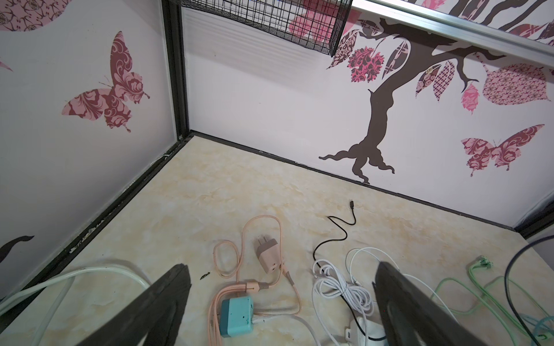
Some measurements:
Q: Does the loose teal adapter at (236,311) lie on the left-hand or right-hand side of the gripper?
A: left
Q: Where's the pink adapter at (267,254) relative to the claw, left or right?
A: left
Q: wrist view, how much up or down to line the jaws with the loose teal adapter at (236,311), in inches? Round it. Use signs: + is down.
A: 9
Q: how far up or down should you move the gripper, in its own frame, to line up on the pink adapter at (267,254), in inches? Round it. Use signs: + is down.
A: 9
